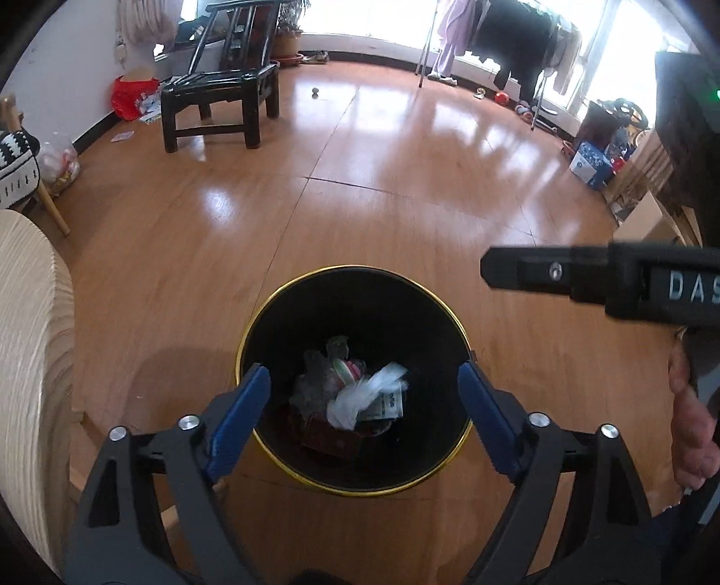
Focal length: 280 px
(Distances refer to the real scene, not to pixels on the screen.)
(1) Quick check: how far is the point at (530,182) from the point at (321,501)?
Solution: 150.2 cm
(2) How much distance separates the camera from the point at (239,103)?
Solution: 112.8 cm
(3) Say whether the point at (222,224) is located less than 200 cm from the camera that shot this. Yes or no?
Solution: yes
